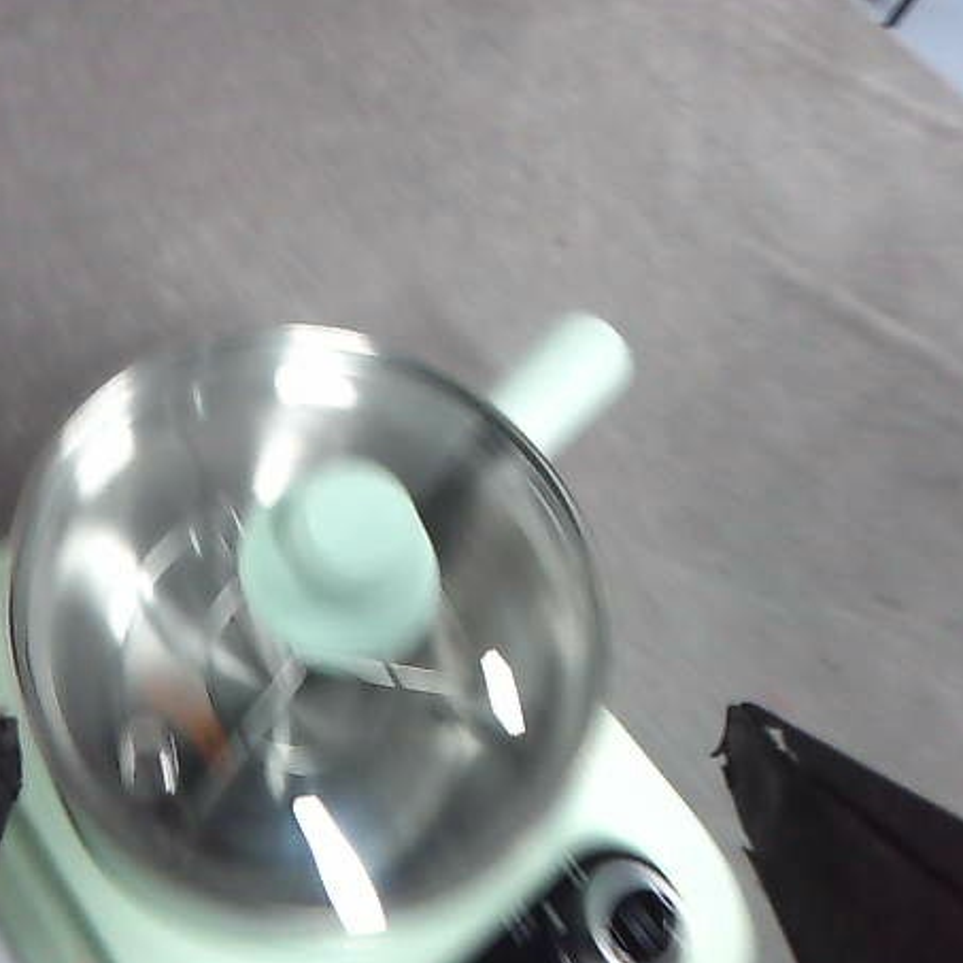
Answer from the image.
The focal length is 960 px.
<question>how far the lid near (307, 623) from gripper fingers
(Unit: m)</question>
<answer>0.104</answer>
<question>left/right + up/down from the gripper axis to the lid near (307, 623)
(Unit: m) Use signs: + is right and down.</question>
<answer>(-0.016, 0.034)</answer>
